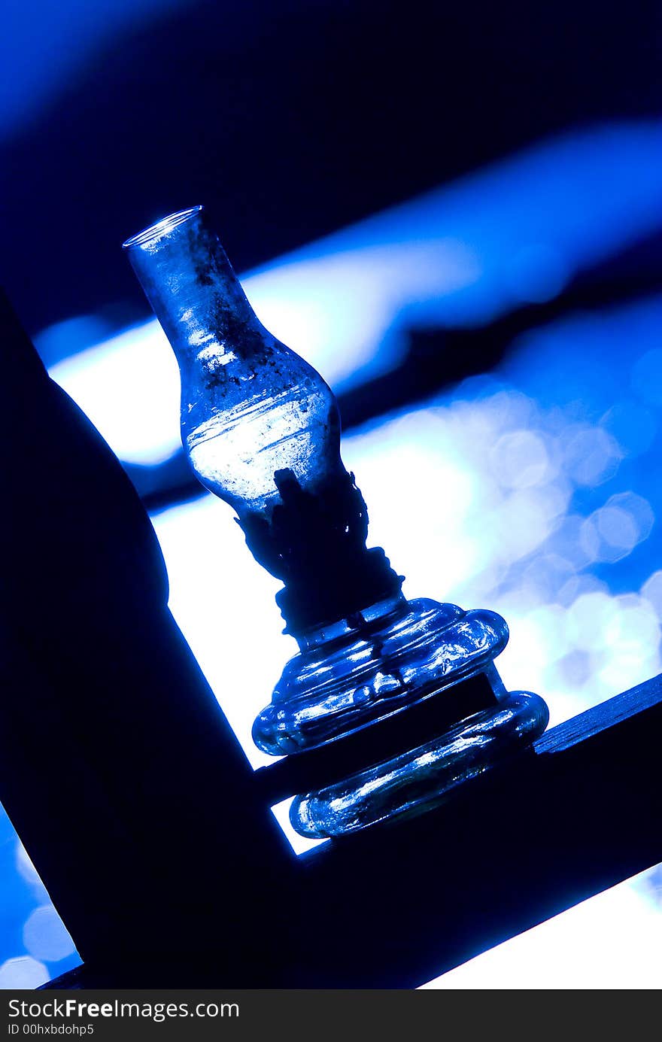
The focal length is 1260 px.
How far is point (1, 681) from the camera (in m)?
0.37
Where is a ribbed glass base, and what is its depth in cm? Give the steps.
Pixel: (387, 706)
Edge pixels: (274, 754), (505, 642)
Span in pixels = √((505 - 274)² + (754 - 642)²) = 257 px
True span ≈ 8.1 cm
Depth = focal length × true span / span in pixels = 1260 × 8.1 / 257 = 39.7 cm
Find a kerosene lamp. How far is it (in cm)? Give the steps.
Pixel: (322, 560)
Edge pixels: (161, 222), (437, 800)
Span in pixels = √((437 - 161)² + (800 - 222)²) = 641 px
True span ≈ 20.9 cm
Depth = focal length × true span / span in pixels = 1260 × 20.9 / 641 = 41.1 cm
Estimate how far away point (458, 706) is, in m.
0.40
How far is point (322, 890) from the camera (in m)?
0.37
